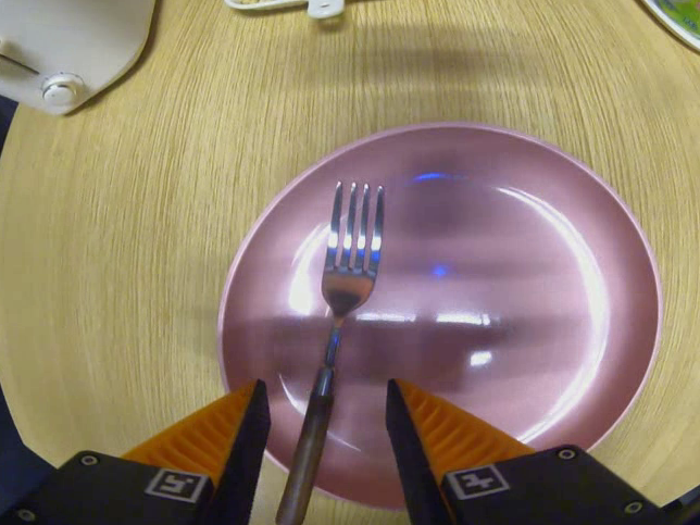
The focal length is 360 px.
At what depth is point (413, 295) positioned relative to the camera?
16.8 centimetres

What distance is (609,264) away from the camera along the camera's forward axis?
0.139m

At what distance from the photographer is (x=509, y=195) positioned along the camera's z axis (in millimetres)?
156

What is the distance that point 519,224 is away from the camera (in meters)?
0.157

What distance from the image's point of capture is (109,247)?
206 mm

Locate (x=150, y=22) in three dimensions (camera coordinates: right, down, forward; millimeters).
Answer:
(-161, -226, 192)

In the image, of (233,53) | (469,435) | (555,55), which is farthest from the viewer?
(233,53)

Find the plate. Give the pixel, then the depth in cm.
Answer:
(577,275), 15.1 cm

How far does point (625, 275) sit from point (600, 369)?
0.185 ft

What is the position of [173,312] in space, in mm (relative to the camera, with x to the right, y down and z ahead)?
(-107, 36, 197)

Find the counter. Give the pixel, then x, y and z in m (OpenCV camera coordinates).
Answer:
[112,220], at (-0.163, -0.032, 0.205)

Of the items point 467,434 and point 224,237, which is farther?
point 224,237

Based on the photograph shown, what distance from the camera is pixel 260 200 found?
0.613 feet

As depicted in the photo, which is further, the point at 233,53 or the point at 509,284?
the point at 233,53

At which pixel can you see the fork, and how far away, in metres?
(334, 324), 0.171 metres

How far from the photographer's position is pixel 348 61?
0.590 ft

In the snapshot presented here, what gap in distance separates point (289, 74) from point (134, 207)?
140 millimetres

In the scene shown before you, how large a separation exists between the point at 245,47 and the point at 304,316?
0.204 meters

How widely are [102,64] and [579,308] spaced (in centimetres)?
35.1

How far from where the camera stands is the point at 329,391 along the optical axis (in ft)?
0.485
